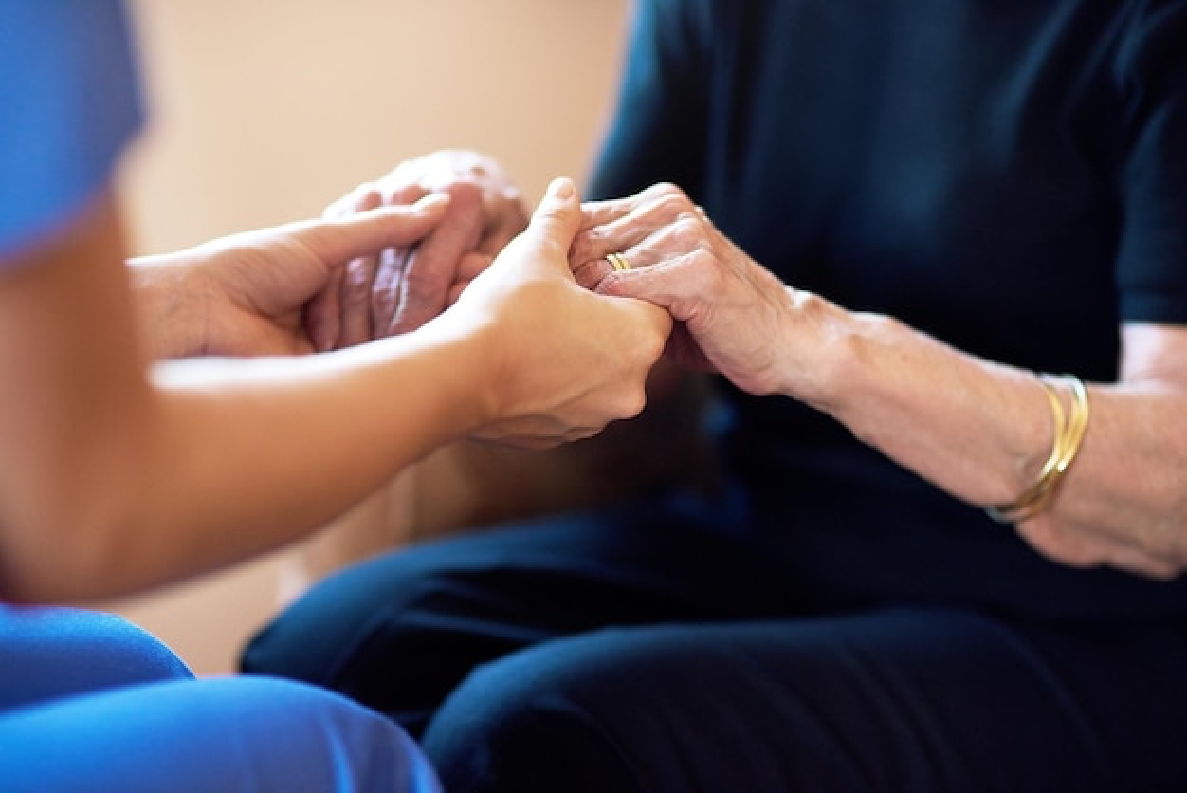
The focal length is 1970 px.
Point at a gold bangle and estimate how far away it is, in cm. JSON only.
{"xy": [1059, 450], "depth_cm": 79.6}
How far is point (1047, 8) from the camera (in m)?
0.83
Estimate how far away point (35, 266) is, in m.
0.54
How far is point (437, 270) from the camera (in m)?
0.79
